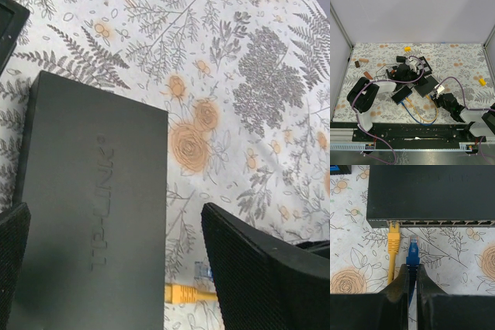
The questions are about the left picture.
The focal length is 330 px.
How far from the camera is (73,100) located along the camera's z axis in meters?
0.21

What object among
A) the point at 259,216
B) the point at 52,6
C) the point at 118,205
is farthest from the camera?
the point at 259,216

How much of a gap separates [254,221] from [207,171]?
6.9cm

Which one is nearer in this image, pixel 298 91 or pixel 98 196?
pixel 98 196

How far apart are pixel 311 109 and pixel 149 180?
0.29m

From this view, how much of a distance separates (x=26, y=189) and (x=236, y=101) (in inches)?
9.40

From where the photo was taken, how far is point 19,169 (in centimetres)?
19.1

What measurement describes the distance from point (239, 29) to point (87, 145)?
0.26 metres

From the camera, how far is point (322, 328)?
6.8cm

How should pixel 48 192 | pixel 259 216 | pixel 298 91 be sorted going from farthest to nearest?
pixel 298 91, pixel 259 216, pixel 48 192

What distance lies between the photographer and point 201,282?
26.9 centimetres

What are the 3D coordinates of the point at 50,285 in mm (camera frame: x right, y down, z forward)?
(-62, 66, 176)

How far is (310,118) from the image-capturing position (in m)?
0.42

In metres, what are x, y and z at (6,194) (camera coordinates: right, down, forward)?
(-0.097, 0.018, 0.195)

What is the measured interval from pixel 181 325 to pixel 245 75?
0.841ft

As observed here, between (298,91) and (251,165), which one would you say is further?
(298,91)

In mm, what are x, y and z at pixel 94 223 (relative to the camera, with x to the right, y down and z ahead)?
(-43, 36, 199)

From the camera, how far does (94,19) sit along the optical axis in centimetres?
26.6

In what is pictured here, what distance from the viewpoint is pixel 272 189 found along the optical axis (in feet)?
1.15

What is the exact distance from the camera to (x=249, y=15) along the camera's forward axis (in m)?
0.40

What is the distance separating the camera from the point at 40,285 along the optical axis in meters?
0.17

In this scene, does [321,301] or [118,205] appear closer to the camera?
[321,301]

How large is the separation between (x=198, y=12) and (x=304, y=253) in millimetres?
311
